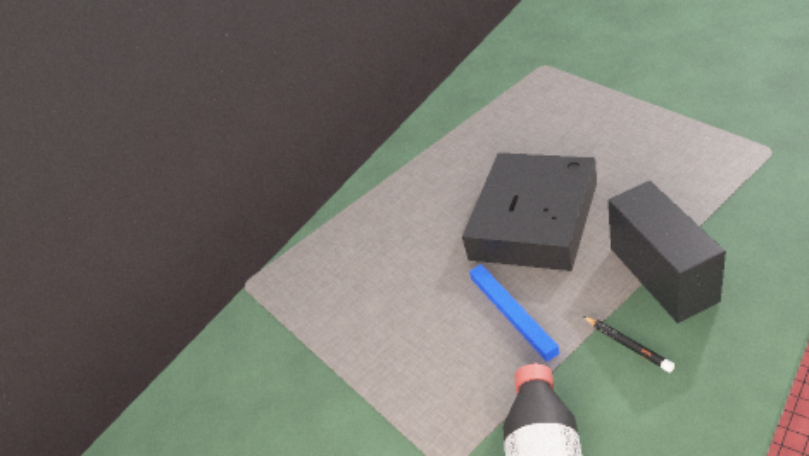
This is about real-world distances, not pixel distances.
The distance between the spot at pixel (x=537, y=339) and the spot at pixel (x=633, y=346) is 8.1 cm.
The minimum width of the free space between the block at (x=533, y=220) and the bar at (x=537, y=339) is 1.3 cm.
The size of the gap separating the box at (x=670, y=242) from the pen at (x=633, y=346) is 3.8 cm.
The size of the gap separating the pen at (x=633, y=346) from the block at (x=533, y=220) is 5.8 cm.
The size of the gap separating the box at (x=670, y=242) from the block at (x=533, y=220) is 3.1 cm.
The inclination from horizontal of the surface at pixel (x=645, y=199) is 0 degrees.
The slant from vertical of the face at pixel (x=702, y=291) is 0 degrees.
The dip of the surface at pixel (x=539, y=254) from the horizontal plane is 90 degrees.
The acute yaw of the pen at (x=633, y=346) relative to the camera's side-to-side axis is 48 degrees.
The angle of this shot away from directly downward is 49 degrees.
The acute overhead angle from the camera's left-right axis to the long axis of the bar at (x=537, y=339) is 62 degrees.
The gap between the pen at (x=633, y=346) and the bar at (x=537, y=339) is 3.8 cm.
